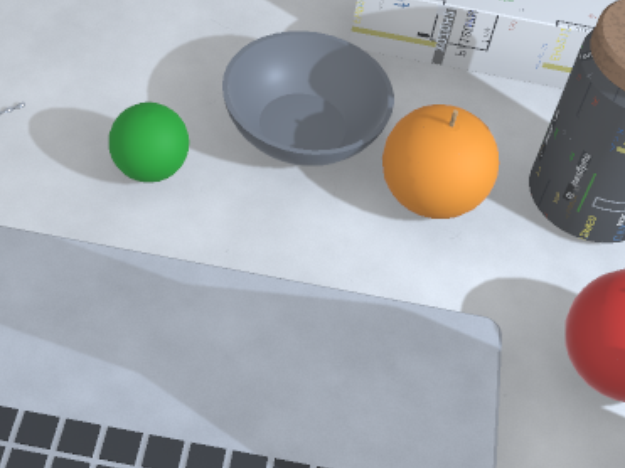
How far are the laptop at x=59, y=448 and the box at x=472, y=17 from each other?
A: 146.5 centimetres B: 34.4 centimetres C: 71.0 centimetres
B
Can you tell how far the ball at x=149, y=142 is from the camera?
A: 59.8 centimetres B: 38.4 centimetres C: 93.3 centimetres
A
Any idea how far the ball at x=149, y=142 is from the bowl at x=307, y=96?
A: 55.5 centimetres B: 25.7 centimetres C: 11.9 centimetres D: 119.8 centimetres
C
